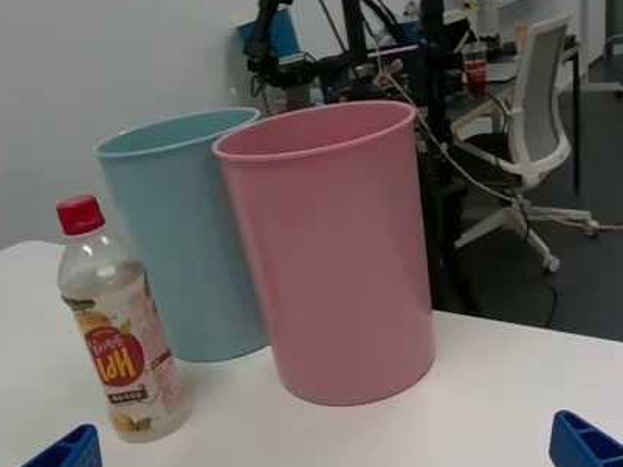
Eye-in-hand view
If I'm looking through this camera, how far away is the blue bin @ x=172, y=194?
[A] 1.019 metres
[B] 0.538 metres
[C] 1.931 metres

B

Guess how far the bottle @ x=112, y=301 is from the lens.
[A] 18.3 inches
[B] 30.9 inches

A

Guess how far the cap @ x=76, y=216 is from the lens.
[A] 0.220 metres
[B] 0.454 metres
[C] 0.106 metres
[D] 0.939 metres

B

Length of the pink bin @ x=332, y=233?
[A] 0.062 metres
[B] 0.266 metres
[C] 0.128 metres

B

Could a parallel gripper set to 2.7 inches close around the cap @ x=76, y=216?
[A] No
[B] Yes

B

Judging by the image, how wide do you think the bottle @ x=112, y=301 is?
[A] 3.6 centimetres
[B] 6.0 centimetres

B

